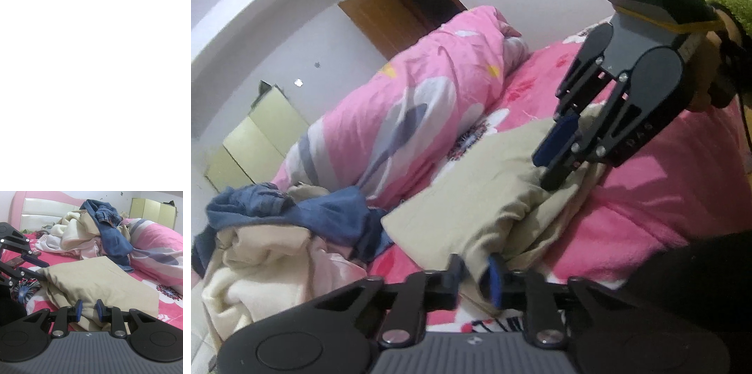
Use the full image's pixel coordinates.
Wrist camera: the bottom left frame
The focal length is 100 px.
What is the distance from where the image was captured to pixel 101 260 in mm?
290

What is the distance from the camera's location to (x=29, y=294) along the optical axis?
20.2 cm

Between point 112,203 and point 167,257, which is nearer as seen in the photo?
point 167,257

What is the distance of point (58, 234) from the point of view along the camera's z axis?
46.4cm

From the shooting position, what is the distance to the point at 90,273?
21.5 centimetres

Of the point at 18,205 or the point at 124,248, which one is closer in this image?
the point at 124,248

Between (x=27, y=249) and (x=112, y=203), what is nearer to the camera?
(x=27, y=249)

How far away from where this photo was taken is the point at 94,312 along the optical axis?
0.451 ft

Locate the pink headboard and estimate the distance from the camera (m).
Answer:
[44,209], 0.897 m

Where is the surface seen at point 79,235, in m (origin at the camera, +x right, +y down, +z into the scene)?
(-0.054, -0.207, 0.424)

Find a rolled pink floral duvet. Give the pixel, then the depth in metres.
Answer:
[164, 254], 0.365 metres

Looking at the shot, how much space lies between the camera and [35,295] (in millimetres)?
203

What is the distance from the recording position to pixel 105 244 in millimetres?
456

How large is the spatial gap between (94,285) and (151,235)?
1.486 feet

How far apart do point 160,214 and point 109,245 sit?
273.4 cm

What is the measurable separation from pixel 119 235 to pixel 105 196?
171.3cm

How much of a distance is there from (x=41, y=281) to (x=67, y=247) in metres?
0.302

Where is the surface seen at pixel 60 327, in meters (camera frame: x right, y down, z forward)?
(-0.020, 0.030, 0.062)

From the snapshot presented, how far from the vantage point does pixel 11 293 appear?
0.218 meters
